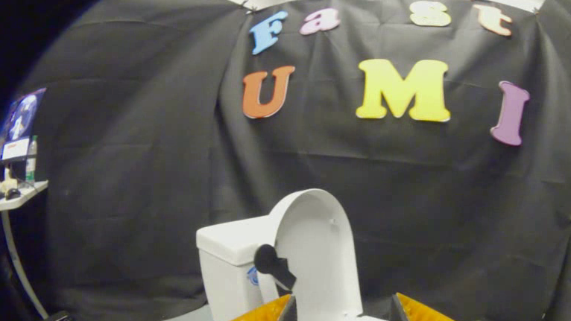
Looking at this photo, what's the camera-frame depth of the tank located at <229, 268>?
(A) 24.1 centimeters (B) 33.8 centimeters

B

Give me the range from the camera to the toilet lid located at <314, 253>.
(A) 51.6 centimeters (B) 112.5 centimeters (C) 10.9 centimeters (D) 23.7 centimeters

A

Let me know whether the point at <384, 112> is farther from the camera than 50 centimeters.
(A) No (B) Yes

B

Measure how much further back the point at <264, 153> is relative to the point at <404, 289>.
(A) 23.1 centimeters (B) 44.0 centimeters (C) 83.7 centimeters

B

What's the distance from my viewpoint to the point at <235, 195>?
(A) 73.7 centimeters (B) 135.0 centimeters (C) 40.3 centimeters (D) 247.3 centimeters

B

